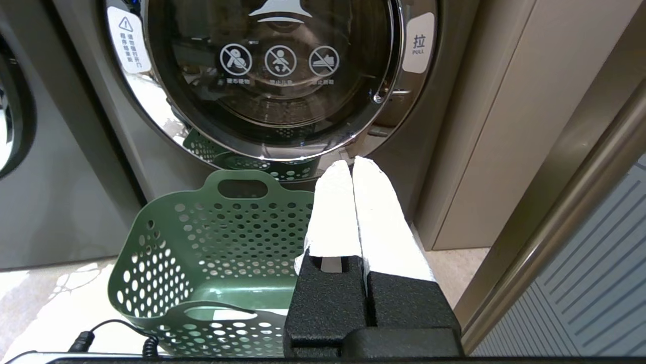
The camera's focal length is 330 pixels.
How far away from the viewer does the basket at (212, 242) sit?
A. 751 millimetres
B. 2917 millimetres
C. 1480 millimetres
A. 751 millimetres
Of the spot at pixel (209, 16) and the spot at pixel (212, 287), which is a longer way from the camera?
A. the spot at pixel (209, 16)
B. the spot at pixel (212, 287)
B. the spot at pixel (212, 287)
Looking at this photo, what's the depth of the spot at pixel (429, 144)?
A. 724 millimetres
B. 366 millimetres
A. 724 millimetres
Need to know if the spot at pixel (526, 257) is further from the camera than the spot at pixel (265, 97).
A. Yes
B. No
B. No
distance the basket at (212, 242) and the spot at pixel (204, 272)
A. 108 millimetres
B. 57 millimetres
A. 108 millimetres
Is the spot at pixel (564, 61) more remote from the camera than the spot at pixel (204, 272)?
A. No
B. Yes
A. No
